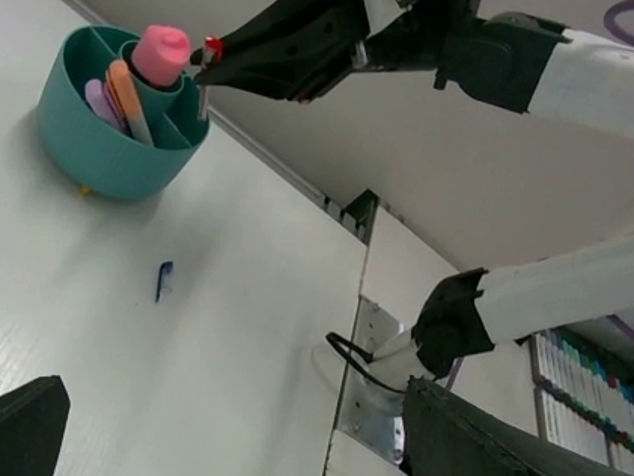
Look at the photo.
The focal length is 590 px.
What lateral offset separates the pink marker at (161, 54) from the gripper's fingertips? Tell me briefly.
I'd say 6.8 centimetres left.
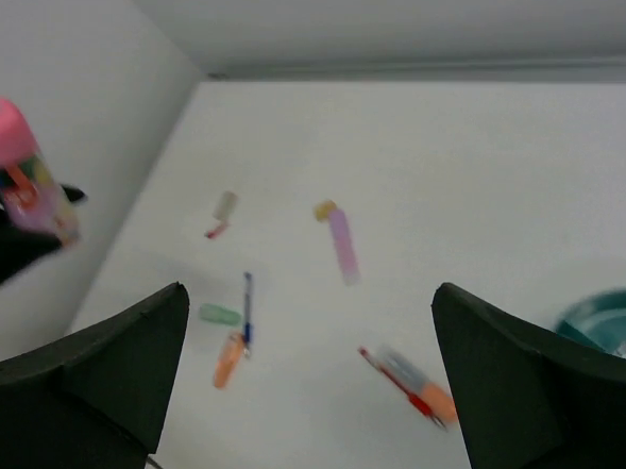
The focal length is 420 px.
What lateral offset separates the pink cap at (2, 138) from the gripper's fingertips? Tell me briefly.
I'd say 22.1 centimetres left.
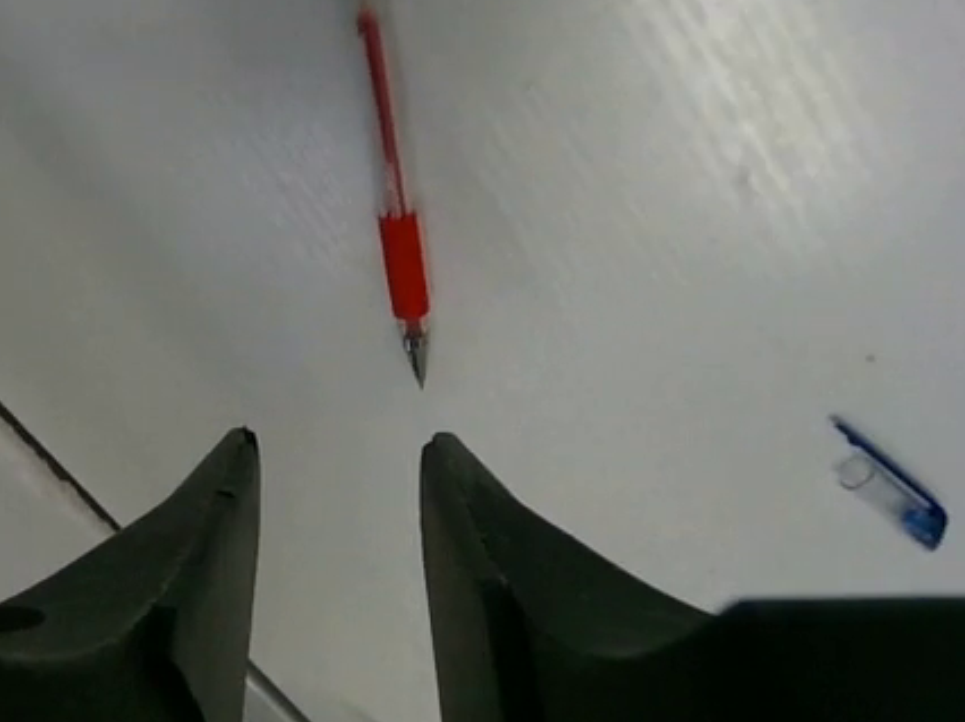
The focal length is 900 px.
What lateral offset separates the red pen at (402, 250) from the gripper's fingertips? Tell me briefly.
I'd say 1.6 centimetres right.
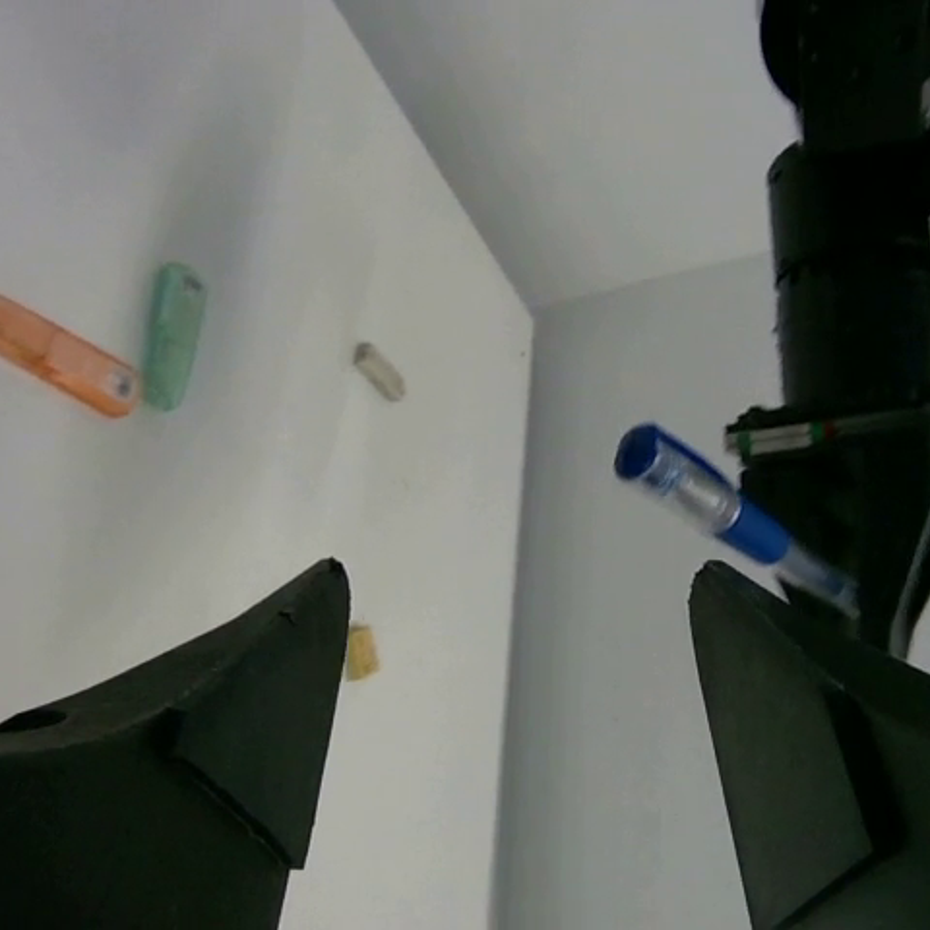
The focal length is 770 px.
What lateral offset separates the orange stub at (0, 324) from the gripper's fingertips? Tell me briefly.
I'd say 22.2 centimetres left.
